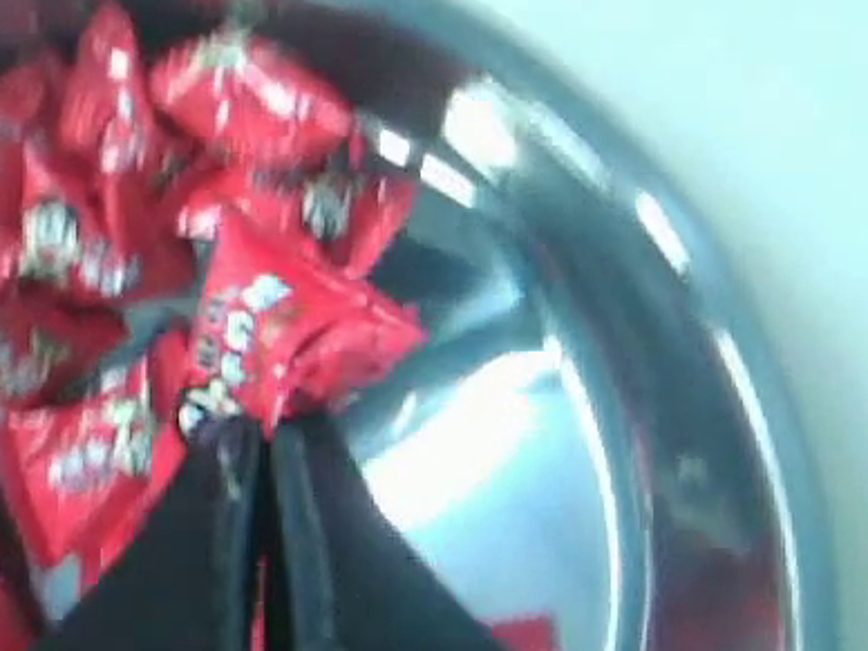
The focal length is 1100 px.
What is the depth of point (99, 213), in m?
0.20
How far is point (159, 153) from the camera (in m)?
0.20
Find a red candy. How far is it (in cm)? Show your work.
Location: (240, 92)
Opposite edges: (171, 51), (334, 149)
Size in the image = √((334 - 171)² + (149 - 51)²) = 190 px
True size ≈ 3.5 cm
Distance from the camera = focal length × true size / size in the image = 1100 × 3.5 / 190 = 20.3 cm
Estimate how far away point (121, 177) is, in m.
0.20
